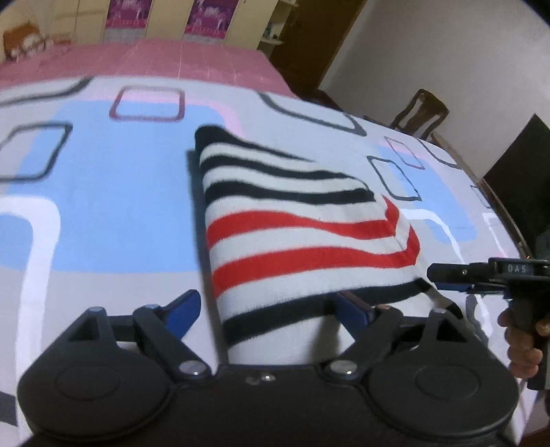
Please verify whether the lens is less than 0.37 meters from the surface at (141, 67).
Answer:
No.
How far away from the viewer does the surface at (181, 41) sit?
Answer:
Somewhere near 1.307 meters.
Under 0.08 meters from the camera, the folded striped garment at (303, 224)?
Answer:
No.
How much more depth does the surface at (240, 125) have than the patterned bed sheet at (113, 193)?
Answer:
About 0.140 meters further away.
